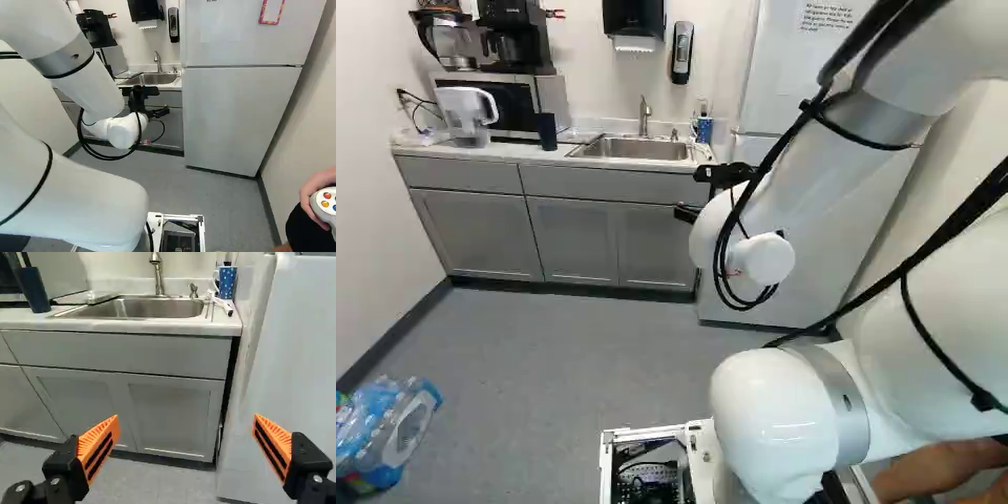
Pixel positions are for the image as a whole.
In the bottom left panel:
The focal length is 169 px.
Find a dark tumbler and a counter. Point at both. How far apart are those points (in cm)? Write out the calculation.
Dark tumbler: pixel (33, 290), depth: about 64.3 cm
Counter: pixel (129, 326), depth: about 55.7 cm
Offset across the image: about 44.2 cm
Depth offset = 64.3 - 55.7 = 8.6 cm
Distance = sqrt(offset across the image^2 + depth offset^2) = sqrt(44.2^2 + 8.6^2) = 45.0 cm
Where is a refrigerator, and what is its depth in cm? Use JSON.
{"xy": [334, 368], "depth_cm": 39.3}
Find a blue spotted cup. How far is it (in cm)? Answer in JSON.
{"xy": [227, 284], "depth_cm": 82.5}
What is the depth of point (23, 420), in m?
1.008
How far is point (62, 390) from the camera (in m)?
0.799
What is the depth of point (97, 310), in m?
0.818
